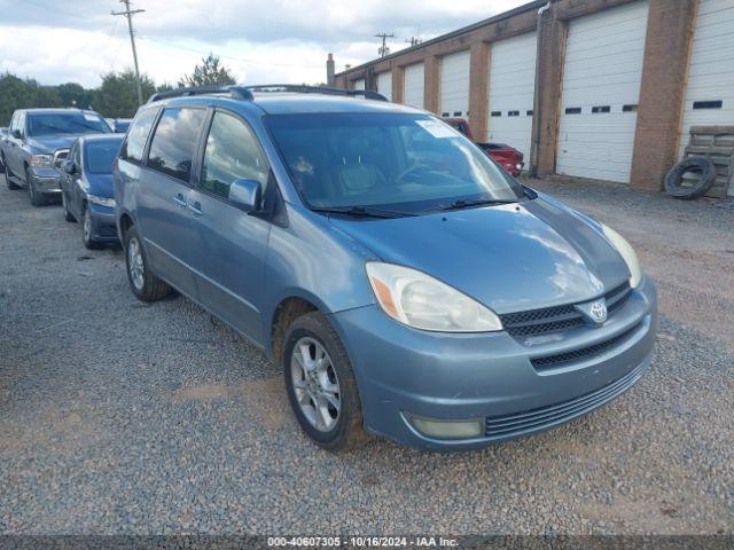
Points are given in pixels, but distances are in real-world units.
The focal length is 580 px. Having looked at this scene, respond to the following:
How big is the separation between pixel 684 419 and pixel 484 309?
1.64m

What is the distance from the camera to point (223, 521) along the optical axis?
2.52 m

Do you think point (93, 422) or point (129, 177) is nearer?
point (93, 422)

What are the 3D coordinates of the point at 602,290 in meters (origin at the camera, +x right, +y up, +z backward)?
(1.13, -0.07, -2.78)

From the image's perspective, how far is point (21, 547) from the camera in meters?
2.37

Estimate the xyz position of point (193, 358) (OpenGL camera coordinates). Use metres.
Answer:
(-1.26, -0.60, -4.23)

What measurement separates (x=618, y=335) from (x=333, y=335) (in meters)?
1.35

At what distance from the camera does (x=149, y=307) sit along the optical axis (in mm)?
5324

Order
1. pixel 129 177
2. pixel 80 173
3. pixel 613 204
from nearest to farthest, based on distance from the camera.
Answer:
pixel 129 177, pixel 80 173, pixel 613 204

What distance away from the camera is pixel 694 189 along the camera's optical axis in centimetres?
1162

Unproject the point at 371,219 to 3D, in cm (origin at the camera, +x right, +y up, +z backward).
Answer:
(2, 29, -300)

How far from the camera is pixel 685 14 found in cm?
1195

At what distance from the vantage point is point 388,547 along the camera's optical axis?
2381 mm

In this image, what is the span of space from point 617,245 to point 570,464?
126cm

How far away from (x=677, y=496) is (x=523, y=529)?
0.77 meters

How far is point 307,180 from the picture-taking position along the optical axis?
10.7ft

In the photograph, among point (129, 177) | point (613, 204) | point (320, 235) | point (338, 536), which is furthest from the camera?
point (613, 204)

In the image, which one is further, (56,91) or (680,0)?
(56,91)

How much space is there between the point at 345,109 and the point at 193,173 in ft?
3.78

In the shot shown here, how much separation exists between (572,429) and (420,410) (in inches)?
47.3

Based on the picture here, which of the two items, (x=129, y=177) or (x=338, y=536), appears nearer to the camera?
(x=338, y=536)

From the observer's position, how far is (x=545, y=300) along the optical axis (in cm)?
258

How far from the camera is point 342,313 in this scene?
265 cm
